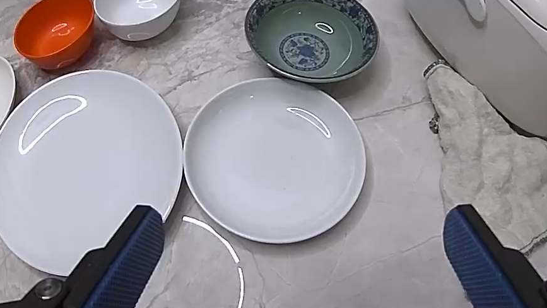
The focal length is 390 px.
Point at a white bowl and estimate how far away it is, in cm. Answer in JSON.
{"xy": [137, 2], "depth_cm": 45.7}
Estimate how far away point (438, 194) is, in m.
0.381
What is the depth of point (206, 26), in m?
0.473
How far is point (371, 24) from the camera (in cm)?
43.6
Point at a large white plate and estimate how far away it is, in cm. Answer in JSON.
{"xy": [92, 145], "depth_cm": 36.4}
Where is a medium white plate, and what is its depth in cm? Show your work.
Position in the image: (274, 156)
Opposite edges: (185, 160), (365, 160)
Span in pixels = 365 - 185 = 180 px
Physical span ≈ 17.7 cm
Depth = focal length · physical span / span in pixels = 390 · 17.7 / 180 = 38.4 cm
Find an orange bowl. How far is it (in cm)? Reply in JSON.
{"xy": [53, 31], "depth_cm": 42.3}
